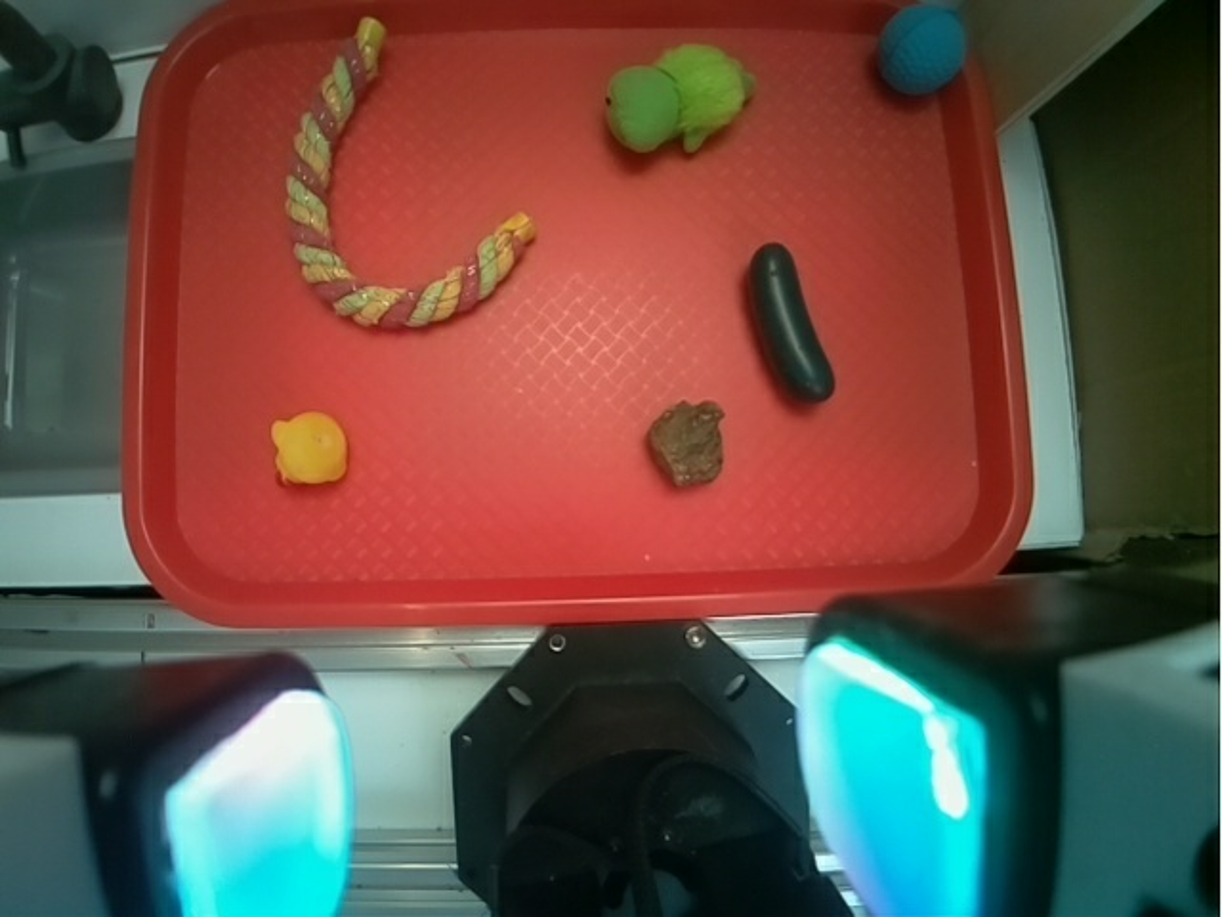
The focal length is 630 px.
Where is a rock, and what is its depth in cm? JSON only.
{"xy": [686, 442], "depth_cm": 25.1}
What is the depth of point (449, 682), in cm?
26.3
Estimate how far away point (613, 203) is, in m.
0.27
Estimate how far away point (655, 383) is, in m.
0.27
